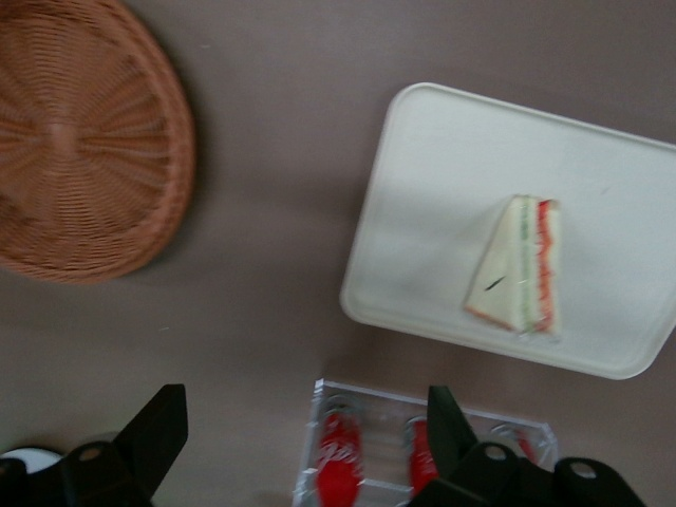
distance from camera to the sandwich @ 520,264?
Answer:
40.1 centimetres
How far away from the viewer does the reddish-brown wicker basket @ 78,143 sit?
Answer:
41.7 centimetres
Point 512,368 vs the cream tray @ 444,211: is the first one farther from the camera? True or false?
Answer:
true
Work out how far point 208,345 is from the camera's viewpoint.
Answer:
51.6 centimetres
